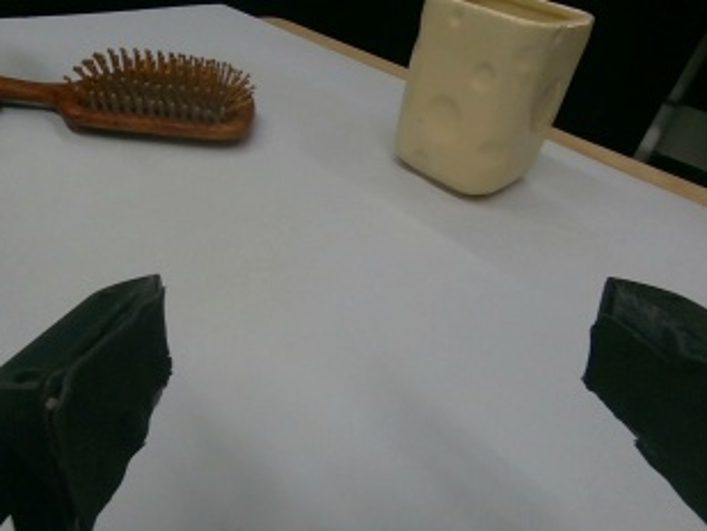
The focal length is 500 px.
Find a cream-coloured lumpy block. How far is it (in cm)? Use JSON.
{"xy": [497, 51], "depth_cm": 27.0}
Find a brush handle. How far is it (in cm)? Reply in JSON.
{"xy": [19, 90], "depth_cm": 34.0}
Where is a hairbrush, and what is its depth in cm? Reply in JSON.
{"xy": [161, 94], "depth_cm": 33.9}
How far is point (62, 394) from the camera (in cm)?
6.1
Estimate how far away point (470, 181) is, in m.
0.32
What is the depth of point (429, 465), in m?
0.17
